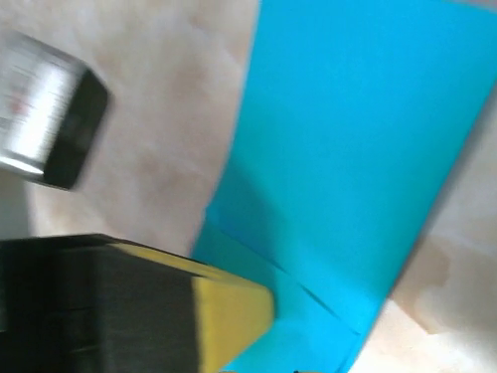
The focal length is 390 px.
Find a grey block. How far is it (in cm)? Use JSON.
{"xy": [34, 109], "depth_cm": 12.2}
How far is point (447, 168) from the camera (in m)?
0.118
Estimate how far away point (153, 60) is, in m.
0.216
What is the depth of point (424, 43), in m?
0.122
